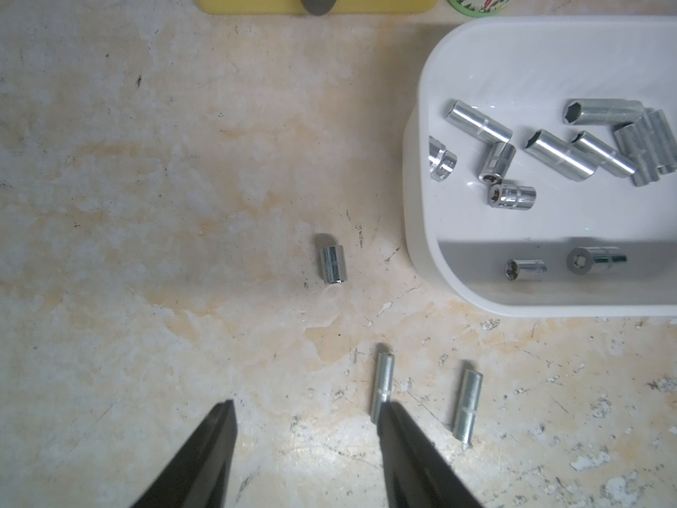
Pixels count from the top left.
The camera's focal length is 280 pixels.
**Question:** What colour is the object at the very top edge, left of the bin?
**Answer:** It is yellow, with a dark round part on it.

**Question:** Give me the depth of the stubby socket near (x=333, y=264).
**Answer:** 20.5 cm

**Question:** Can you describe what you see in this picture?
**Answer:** I see several silver metal sockets in a white plastic bin and three more lying on a stained, pale surface, with my dark gripper fingers at the bottom.

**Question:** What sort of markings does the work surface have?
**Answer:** Blotchy stains and scuffs

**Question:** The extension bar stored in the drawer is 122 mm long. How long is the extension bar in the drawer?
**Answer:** 122 mm

